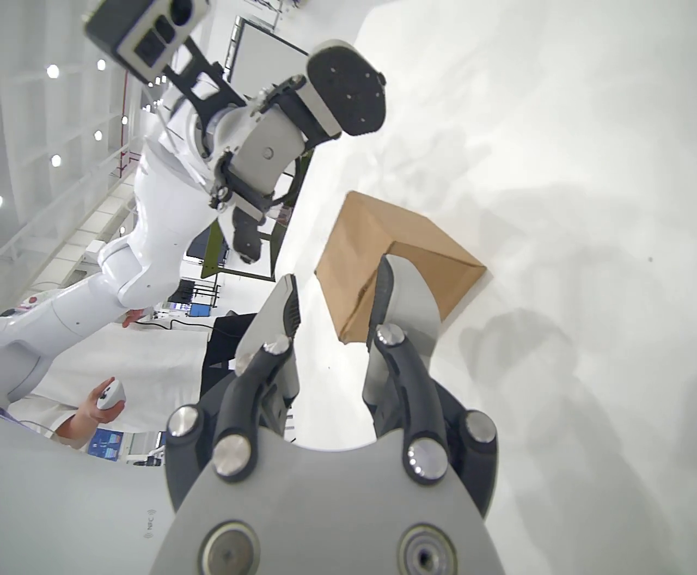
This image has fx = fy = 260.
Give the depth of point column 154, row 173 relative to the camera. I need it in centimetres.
31

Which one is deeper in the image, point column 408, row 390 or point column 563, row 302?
point column 563, row 302

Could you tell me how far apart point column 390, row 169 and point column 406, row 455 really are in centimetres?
28

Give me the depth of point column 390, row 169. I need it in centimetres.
29

